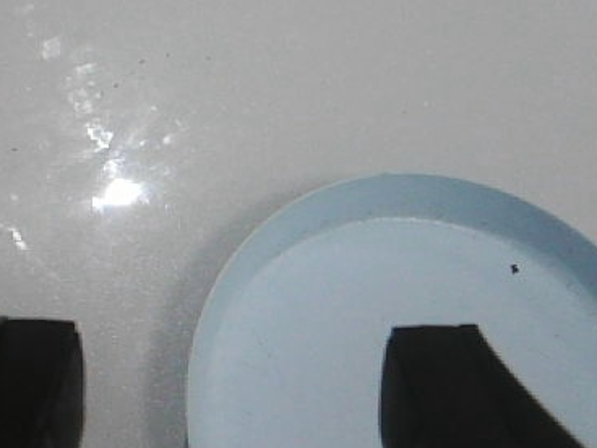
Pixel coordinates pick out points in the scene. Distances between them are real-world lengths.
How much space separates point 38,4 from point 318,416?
223 mm

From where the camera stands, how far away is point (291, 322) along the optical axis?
12.04 inches

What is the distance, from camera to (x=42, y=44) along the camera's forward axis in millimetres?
347

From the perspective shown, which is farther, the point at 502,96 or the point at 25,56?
the point at 502,96

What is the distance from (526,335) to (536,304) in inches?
0.59

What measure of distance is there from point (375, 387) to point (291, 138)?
113mm

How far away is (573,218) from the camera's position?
0.353 metres

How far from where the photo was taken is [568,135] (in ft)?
1.227

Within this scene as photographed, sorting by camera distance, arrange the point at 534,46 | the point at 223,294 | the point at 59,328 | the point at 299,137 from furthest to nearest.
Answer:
the point at 534,46, the point at 299,137, the point at 223,294, the point at 59,328

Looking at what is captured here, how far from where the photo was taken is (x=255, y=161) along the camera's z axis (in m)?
0.338

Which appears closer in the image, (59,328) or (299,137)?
(59,328)

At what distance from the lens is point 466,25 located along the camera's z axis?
397 mm

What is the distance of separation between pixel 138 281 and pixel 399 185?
11.5 centimetres

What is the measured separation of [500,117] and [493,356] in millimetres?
282

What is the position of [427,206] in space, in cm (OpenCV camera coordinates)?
(5.4, -0.7, 34.0)

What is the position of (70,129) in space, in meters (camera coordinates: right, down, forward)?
(-0.096, -0.040, 0.329)

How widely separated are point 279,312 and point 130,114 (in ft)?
0.356

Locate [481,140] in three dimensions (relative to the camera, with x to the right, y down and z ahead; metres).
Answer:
(0.082, -0.038, 0.365)

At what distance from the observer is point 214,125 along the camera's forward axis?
0.343 metres

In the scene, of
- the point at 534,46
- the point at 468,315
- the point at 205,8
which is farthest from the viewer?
the point at 534,46

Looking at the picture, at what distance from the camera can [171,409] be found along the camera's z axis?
28.2 centimetres

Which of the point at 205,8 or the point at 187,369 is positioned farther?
the point at 205,8

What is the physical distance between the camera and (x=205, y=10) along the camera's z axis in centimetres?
37.3
